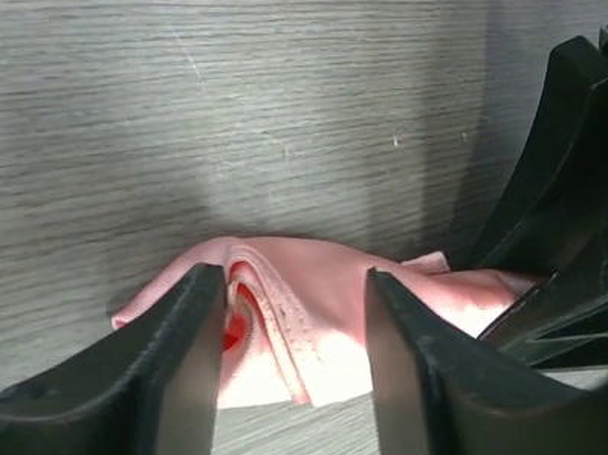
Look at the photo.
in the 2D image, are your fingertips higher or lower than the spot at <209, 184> lower
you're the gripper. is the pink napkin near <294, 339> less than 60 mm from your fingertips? yes
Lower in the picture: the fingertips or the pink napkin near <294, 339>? the pink napkin near <294, 339>
